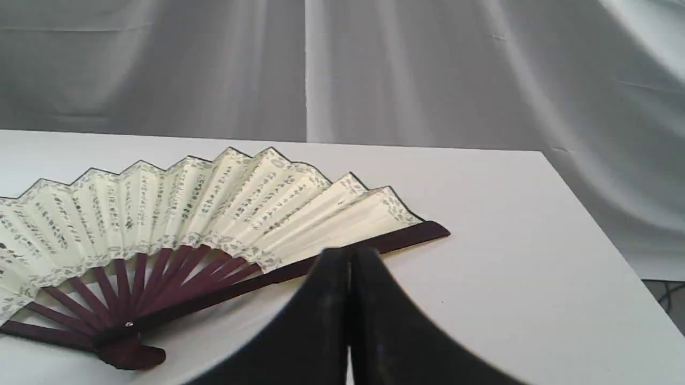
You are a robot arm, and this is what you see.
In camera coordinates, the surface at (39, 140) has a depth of 68.6 cm.
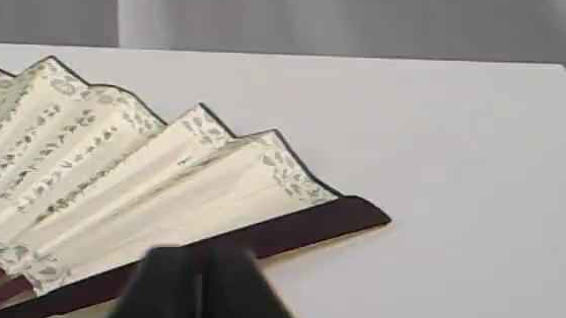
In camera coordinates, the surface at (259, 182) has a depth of 52.3 cm.
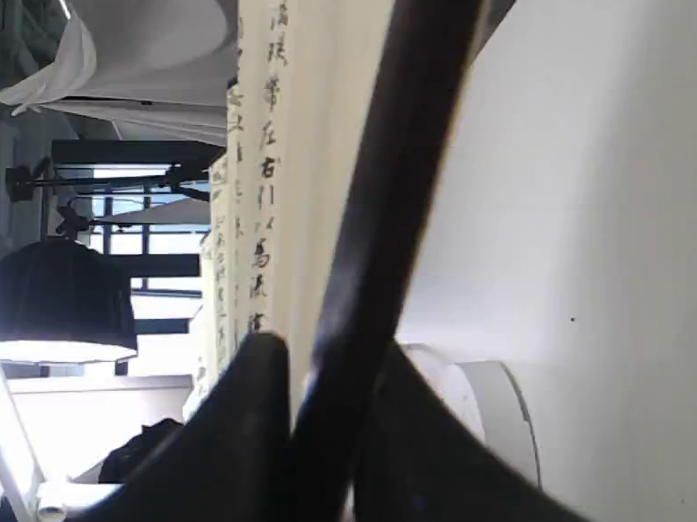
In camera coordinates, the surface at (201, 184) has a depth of 259.1 cm.
